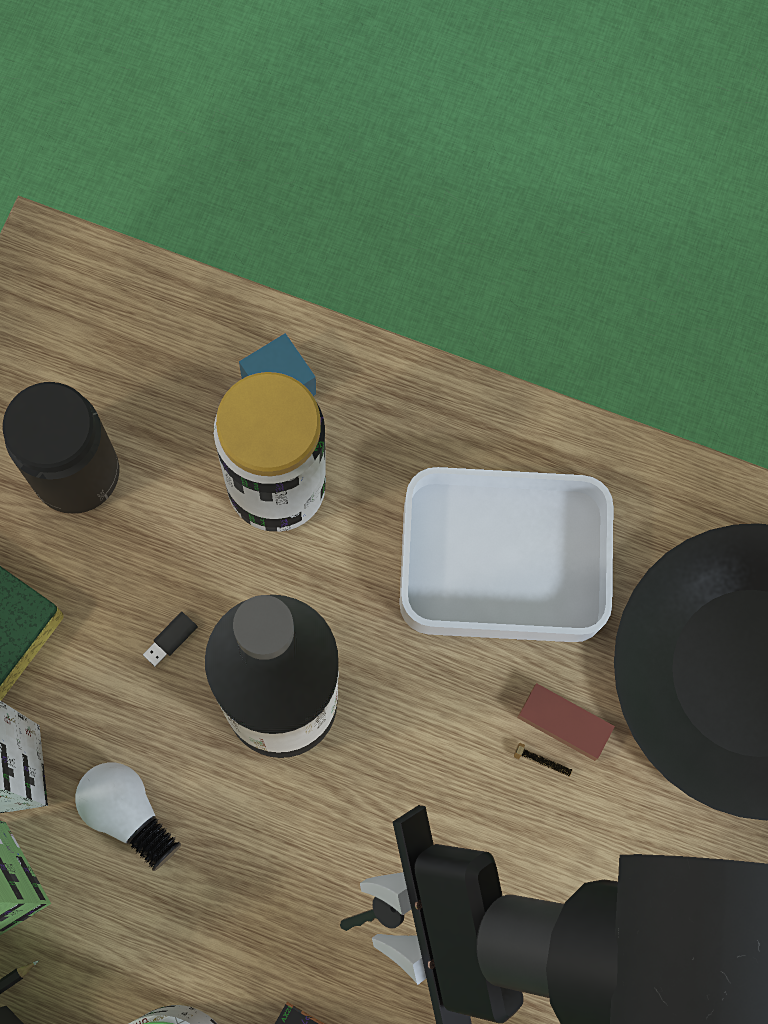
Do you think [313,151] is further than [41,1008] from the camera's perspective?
Yes

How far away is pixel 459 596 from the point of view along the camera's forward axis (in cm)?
109.6

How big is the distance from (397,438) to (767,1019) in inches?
21.74

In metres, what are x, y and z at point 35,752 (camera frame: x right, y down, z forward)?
(-0.229, 0.158, 1.036)

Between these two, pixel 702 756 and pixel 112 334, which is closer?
pixel 702 756

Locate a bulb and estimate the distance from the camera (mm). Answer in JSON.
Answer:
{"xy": [124, 811], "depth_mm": 1016}

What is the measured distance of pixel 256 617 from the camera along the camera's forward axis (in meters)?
0.786

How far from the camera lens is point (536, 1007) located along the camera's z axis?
1.033 metres

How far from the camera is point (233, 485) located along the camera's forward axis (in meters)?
1.018

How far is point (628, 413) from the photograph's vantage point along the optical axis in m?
1.782

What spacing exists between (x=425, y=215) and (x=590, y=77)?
269 millimetres

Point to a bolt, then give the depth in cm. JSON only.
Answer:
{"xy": [541, 760], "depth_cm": 106.6}

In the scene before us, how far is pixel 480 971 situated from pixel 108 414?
1.660 feet

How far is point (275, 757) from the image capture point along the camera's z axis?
42.02 inches

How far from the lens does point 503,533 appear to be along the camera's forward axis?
1.108 metres

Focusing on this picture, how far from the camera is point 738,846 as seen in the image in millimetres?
1063

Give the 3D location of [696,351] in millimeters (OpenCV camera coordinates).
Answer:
(357, -184, 1802)

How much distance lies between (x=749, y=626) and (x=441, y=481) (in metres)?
0.237

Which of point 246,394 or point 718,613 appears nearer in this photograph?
point 246,394
